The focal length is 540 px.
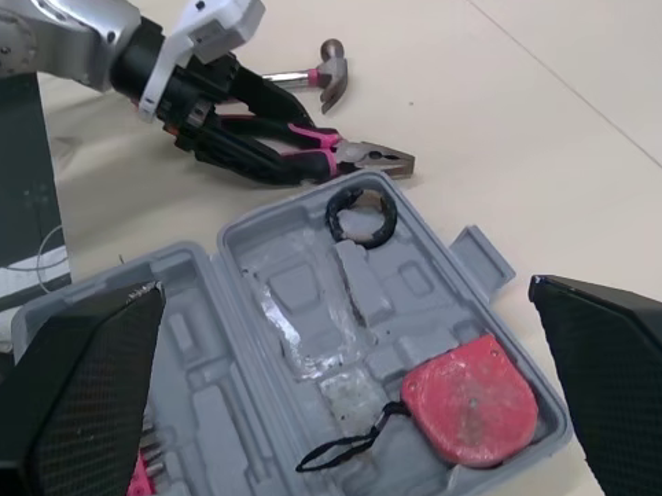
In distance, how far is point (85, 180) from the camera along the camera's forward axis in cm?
39.4

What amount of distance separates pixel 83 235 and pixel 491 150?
0.989ft

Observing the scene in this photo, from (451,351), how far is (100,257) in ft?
0.759

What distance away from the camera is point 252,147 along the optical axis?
359 mm

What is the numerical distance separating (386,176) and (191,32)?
0.496ft

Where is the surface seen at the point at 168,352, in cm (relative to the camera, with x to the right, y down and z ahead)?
(-9.2, 5.9, 29.8)

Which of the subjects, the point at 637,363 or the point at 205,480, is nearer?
the point at 637,363

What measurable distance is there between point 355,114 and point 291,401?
24.5 cm

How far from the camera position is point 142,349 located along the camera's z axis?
3.41 inches

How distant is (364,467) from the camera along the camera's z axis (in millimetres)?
263

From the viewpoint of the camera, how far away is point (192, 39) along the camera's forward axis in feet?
1.029

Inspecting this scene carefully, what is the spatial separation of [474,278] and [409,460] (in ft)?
0.355

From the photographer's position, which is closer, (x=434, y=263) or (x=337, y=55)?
(x=434, y=263)

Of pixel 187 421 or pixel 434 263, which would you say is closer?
pixel 187 421

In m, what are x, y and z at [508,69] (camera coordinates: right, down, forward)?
(0.150, -0.152, 0.467)

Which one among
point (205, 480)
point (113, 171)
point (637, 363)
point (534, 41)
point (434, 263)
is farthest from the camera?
point (534, 41)

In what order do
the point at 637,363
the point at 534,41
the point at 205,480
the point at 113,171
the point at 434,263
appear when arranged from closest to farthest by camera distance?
the point at 637,363
the point at 205,480
the point at 434,263
the point at 113,171
the point at 534,41

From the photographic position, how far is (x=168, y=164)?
1.315ft

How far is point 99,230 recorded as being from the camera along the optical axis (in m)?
0.365

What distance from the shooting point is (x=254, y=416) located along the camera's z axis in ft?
0.891

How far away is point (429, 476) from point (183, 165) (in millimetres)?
271

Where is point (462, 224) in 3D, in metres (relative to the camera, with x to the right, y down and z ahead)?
(0.087, -0.016, 0.367)

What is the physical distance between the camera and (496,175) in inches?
15.53
